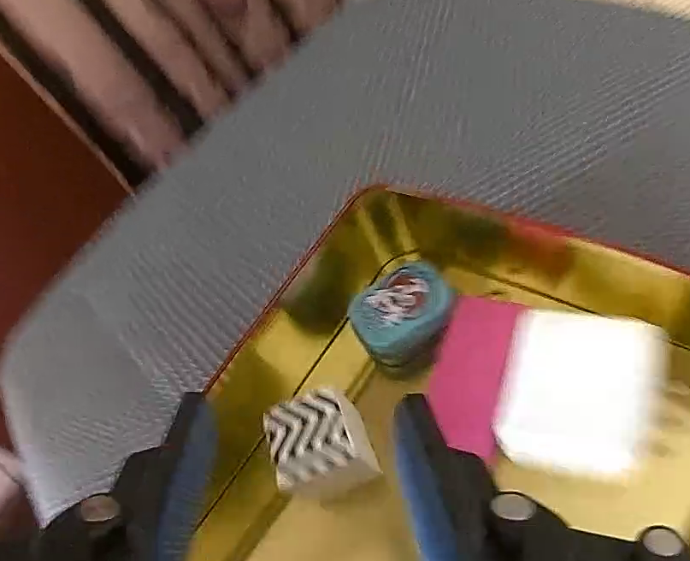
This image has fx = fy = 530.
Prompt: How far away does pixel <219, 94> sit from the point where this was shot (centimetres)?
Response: 71 centimetres

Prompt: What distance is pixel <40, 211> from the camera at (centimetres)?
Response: 73 centimetres

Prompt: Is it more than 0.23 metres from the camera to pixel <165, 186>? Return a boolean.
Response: true

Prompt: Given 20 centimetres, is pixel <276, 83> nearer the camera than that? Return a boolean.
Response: false

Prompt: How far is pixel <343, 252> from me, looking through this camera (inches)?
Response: 8 inches

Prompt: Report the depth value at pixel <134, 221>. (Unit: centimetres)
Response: 37 centimetres

